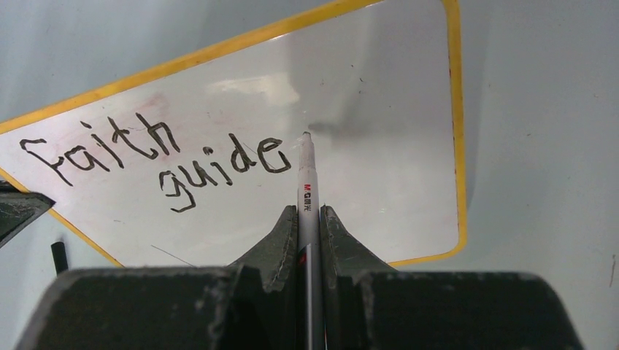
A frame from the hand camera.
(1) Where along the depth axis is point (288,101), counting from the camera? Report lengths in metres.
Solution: 0.170 m
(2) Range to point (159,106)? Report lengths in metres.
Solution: 0.175 m
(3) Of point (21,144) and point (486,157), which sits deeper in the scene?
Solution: point (486,157)
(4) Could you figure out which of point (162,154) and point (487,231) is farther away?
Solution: point (487,231)
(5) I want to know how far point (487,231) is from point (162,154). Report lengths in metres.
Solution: 0.263 m
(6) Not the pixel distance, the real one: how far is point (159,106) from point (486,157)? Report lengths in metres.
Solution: 0.261 m
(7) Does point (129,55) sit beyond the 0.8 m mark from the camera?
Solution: no
